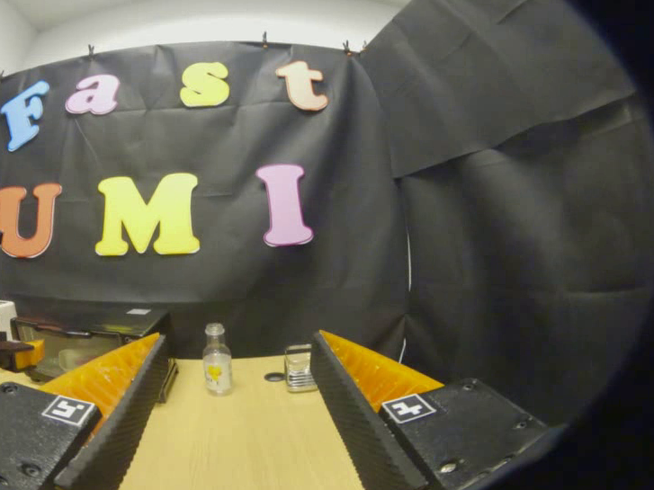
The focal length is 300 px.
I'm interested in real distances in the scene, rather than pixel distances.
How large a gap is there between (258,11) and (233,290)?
168.0 centimetres

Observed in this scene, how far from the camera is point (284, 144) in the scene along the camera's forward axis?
3.090 feet

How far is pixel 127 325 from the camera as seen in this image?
1.555ft

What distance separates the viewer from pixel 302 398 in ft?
1.826

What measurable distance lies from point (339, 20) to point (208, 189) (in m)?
1.522

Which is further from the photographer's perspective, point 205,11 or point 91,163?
point 205,11

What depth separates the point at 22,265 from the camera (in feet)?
1.801

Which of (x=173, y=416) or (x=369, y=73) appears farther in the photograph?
(x=369, y=73)

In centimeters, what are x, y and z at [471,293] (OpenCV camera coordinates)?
(46.6, 17.1, 81.1)

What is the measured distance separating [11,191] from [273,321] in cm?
107.6

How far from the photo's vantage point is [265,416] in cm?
47.0

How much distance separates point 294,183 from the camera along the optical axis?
0.937 meters

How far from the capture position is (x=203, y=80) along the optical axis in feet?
2.779

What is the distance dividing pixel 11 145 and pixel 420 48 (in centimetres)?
159.5

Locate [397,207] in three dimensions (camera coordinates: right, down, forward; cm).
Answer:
(27.4, -15.4, 107.0)

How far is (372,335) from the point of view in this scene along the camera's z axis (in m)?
1.037

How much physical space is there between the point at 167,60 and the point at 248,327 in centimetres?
120.7

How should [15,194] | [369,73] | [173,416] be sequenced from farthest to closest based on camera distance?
[369,73] > [15,194] > [173,416]

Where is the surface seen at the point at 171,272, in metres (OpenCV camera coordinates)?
(-0.472, 0.106, 0.788)

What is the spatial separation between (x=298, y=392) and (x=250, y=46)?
1.410 meters

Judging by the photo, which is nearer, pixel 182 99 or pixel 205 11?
pixel 182 99

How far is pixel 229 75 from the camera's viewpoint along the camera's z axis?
88.7 cm

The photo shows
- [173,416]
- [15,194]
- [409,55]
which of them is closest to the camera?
[173,416]
